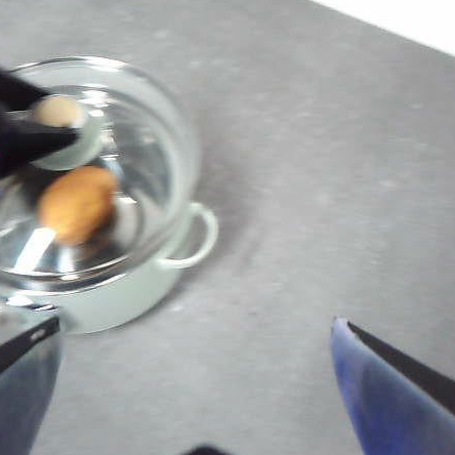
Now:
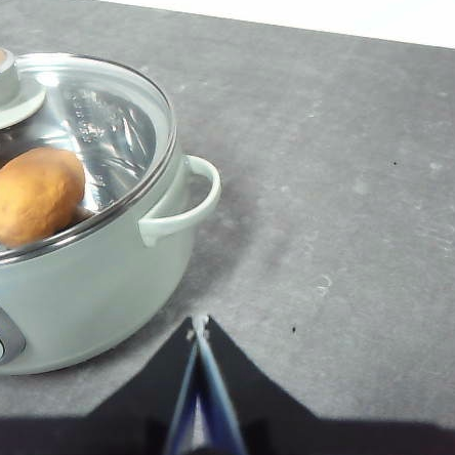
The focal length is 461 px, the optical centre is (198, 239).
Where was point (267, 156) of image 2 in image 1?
[258, 155]
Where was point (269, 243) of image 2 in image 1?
[247, 241]
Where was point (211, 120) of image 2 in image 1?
[216, 108]
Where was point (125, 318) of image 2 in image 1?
[140, 306]
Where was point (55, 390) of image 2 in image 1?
[90, 340]
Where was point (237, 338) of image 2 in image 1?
[214, 316]
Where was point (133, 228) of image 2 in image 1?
[152, 263]
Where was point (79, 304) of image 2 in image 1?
[113, 305]
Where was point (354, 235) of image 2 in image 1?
[310, 241]
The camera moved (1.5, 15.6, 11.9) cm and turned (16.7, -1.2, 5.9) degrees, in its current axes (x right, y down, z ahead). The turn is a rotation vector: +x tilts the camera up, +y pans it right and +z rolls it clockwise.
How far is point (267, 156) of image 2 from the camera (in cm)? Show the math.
Same point in image 1: (258, 155)
Lens distortion: small
Without the rotation = (258, 155) rotated by (-16.7, 1.2, -5.9) degrees = (265, 284)
Disparity in y = 284 - 156 = 128 px
Pixels from centre = 284 - 239 = 45 px
Depth = (focal length · move down - pixels from centre · move ahead) / disparity = (461 · 15.6 - 45 · 11.9) / 128 = (7191.6 - 535.5) / 128 = 6656.1 / 128 = 52.0 cm
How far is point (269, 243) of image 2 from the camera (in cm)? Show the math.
Same point in image 1: (247, 241)
Lens distortion: small
Without the rotation = (247, 241) rotated by (-16.7, 1.2, -5.9) degrees = (266, 373)
Disparity in y = 373 - 243 = 130 px
Pixels from centre = 373 - 239 = 134 px
Depth = (focal length · move down - pixels from centre · move ahead) / disparity = (461 · 15.6 - 134 · 11.9) / 130 = (7191.6 - 1594.6) / 130 = 5597 / 130 = 43.1 cm
